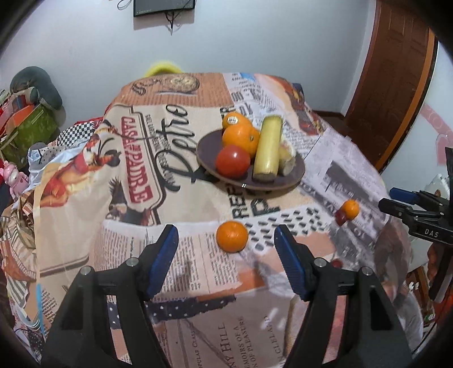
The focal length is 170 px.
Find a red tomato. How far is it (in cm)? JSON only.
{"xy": [233, 158], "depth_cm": 23.3}
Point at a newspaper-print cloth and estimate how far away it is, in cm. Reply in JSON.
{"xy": [137, 178], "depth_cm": 25.9}
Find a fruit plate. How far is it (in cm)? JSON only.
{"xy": [209, 146], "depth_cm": 31.1}
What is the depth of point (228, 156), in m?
0.23
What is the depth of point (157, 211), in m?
0.23
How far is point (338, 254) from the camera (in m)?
0.20
